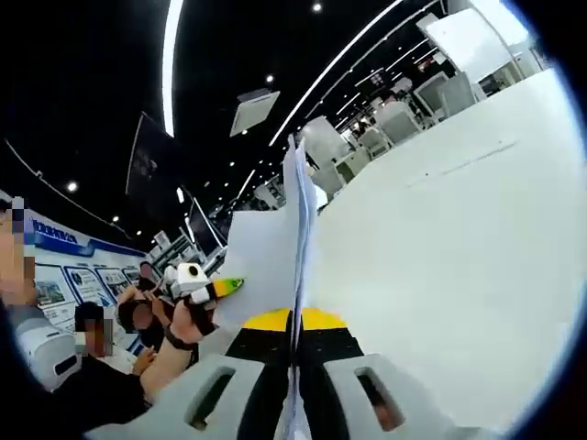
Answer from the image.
the depth at the surface at (281, 115) in centimetres? Number only. 431.2
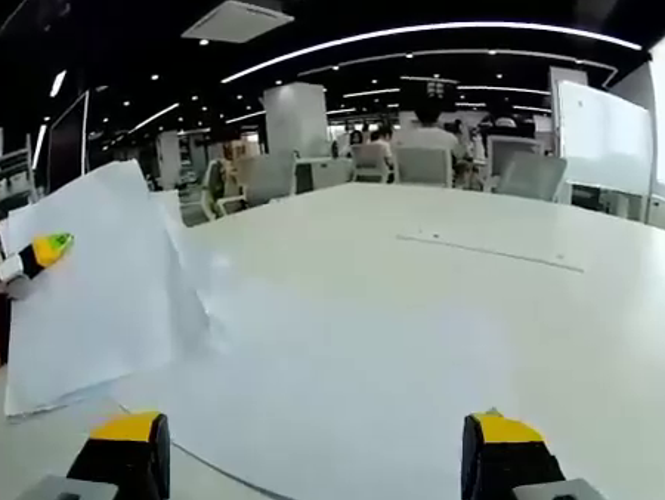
the depth at the surface at (516, 259) in centimetres? Number only. 36.9
